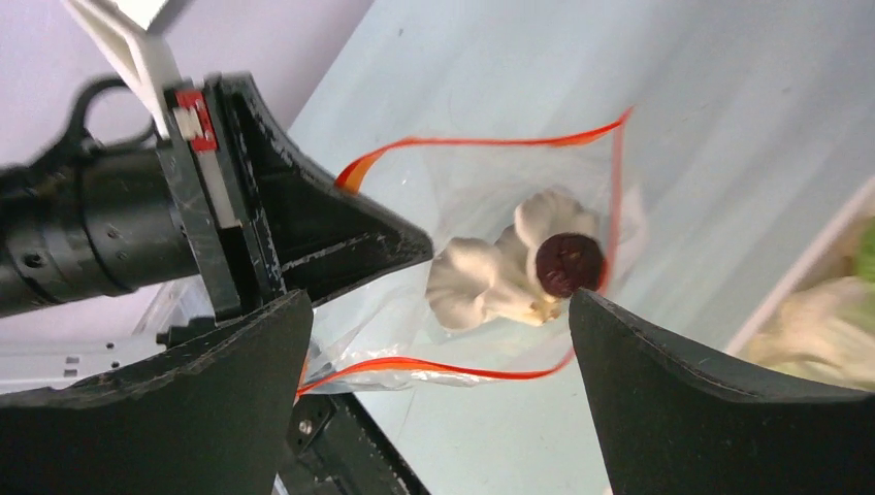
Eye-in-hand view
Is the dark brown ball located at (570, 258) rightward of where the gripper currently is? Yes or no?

Yes

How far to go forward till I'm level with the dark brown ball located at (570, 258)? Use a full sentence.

Moving straight along its axis, the tool tip reaches the level of the dark brown ball located at (570, 258) after 11.4 cm.

